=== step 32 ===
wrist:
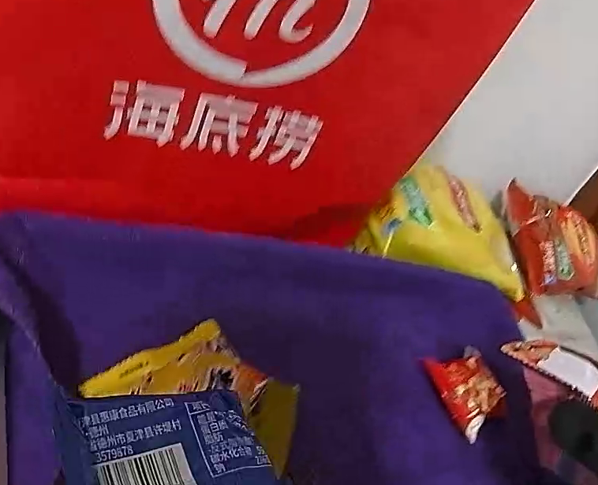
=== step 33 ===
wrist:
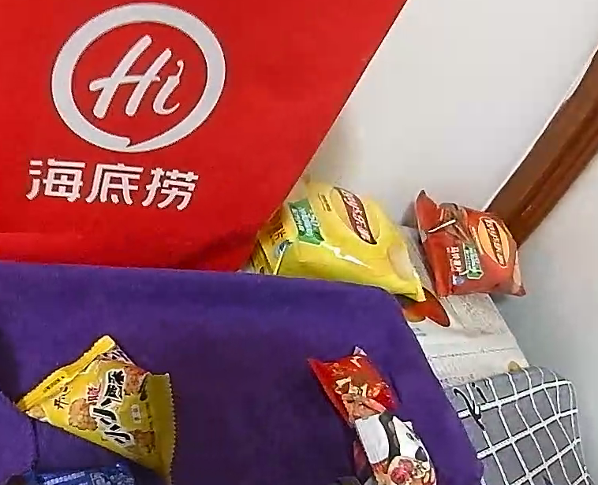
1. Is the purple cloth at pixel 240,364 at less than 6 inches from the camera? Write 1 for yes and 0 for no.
0
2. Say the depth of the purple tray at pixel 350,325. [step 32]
Estimated at 10.8 inches.
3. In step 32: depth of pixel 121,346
7.9 inches.
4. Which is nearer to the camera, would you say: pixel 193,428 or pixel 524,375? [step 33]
Looks like pixel 193,428.
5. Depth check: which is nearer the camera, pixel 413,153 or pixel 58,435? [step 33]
Pixel 58,435 is closer to the camera.
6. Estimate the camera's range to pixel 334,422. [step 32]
8.9 inches.
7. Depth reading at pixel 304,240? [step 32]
Looks like 10.8 inches.
